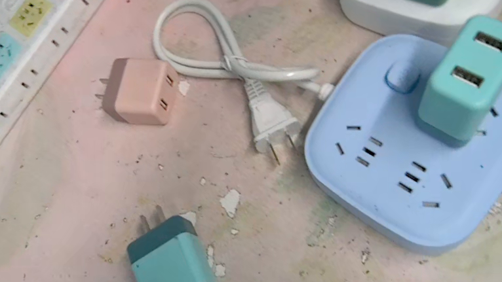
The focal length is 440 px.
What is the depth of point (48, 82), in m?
0.38
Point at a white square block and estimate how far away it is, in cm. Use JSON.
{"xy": [367, 7], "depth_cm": 27.1}
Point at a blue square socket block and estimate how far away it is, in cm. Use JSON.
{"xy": [373, 190], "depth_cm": 22.9}
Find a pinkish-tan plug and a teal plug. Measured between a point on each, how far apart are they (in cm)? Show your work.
Pinkish-tan plug: pixel (141, 92), depth ≈ 30.8 cm
Teal plug: pixel (170, 275), depth ≈ 25.6 cm
Gap in the image plane ≈ 10.8 cm
Depth gap = 30.8 − 25.6 = 5.2 cm
Distance = √(gap in the image plane² + depth gap²) = √(10.8² + 5.2²) = 12.0 cm
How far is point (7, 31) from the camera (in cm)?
37.3
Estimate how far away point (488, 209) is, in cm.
21.2
